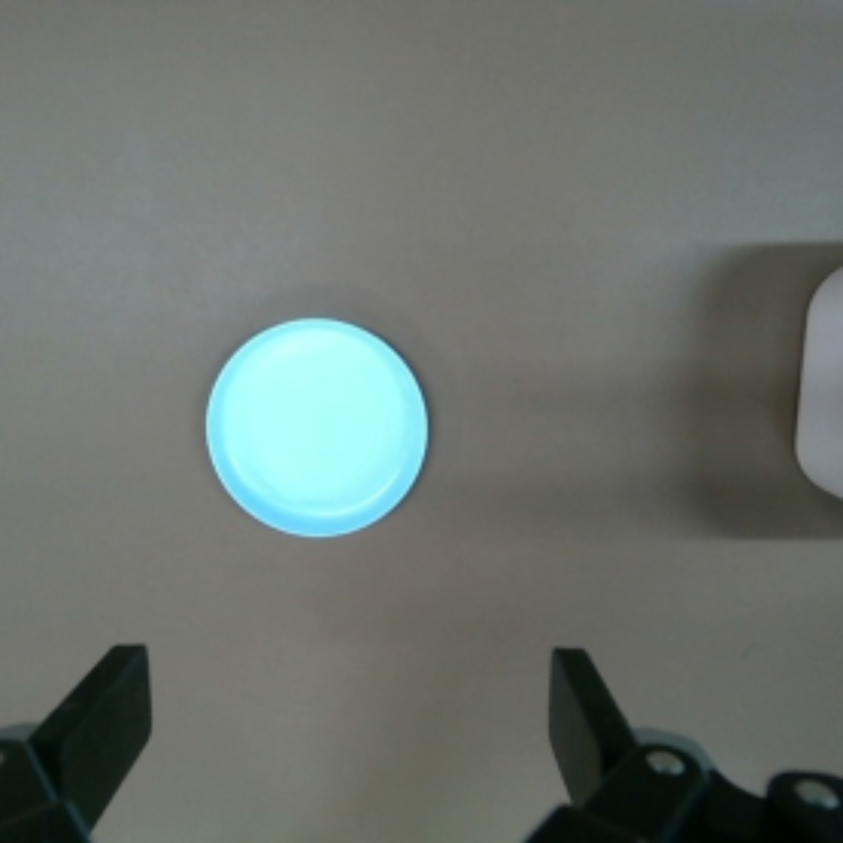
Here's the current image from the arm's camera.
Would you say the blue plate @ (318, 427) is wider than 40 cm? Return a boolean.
false
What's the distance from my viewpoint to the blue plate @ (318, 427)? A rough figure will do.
59 cm
